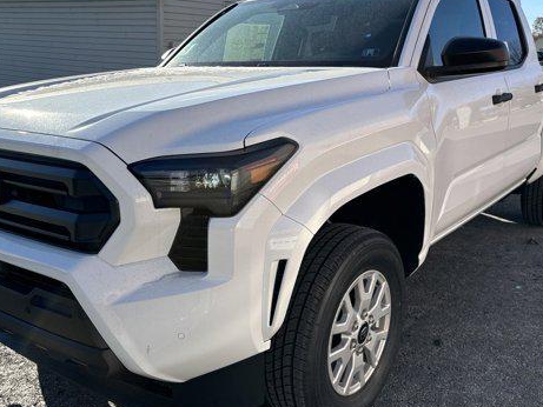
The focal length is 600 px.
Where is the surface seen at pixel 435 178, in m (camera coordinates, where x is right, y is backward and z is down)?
(0.82, -3.02, -0.13)

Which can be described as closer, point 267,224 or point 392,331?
point 267,224

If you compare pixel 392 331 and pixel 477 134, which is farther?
pixel 477 134

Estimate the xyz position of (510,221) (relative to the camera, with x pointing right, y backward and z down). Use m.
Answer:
(2.27, -5.72, 0.17)

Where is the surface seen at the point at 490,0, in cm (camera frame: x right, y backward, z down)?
(153, -419, -142)

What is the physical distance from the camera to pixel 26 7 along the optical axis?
45.8ft

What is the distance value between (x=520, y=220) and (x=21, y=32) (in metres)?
12.6

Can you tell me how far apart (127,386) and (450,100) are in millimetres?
2136

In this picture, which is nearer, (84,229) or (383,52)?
(84,229)

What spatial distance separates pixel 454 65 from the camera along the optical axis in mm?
3019

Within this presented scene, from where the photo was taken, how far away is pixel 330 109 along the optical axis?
2351 mm

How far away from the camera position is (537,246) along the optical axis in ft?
16.4

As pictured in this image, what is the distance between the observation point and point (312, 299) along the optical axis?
2.21m

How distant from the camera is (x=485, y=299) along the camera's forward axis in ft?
12.9

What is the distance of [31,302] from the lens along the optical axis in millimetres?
2048

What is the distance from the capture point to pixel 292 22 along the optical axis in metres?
3.60

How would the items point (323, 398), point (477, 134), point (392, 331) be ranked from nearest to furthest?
point (323, 398)
point (392, 331)
point (477, 134)

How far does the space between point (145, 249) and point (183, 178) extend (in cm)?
25

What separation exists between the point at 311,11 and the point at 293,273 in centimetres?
207

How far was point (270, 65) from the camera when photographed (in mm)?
3329

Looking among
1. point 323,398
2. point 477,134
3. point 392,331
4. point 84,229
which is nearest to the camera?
point 84,229

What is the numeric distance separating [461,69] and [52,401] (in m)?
2.57

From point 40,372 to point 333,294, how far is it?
1727 millimetres
